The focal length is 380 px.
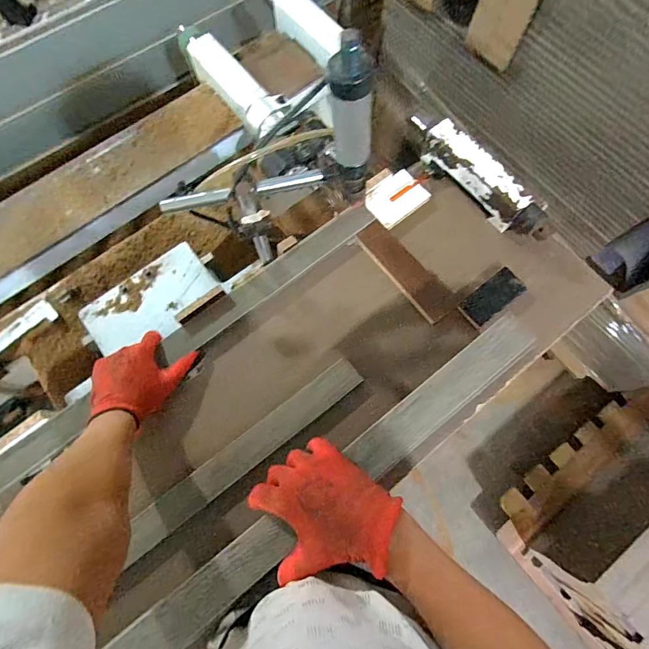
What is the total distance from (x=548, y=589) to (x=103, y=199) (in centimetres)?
146.8

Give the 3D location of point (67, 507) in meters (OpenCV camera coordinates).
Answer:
(-0.201, 0.144, 0.302)

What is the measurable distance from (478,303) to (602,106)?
1.959 feet

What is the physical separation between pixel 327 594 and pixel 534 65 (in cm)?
107.2

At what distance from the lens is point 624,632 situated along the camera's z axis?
0.868 metres

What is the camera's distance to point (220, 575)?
397mm

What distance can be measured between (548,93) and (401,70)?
436 millimetres

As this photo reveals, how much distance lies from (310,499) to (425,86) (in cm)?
115.9

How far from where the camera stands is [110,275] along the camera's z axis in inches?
35.62

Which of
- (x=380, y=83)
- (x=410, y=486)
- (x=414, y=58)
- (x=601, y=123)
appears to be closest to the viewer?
(x=601, y=123)

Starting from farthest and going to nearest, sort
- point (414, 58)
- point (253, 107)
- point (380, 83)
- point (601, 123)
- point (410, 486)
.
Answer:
point (410, 486)
point (380, 83)
point (414, 58)
point (601, 123)
point (253, 107)

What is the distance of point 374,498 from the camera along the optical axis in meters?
0.360

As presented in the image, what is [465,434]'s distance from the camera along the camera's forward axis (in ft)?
4.324

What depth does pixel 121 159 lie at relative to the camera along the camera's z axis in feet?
2.340

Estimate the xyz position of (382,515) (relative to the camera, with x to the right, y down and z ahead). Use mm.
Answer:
(52, 171, 345)

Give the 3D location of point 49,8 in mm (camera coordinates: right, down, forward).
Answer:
(-630, -723, 875)

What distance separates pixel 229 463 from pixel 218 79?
68.1 cm

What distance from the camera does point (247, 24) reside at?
1.125m

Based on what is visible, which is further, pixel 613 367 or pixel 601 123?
pixel 613 367

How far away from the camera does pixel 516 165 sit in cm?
103.4

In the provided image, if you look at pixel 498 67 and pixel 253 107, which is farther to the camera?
pixel 498 67

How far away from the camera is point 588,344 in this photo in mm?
1175
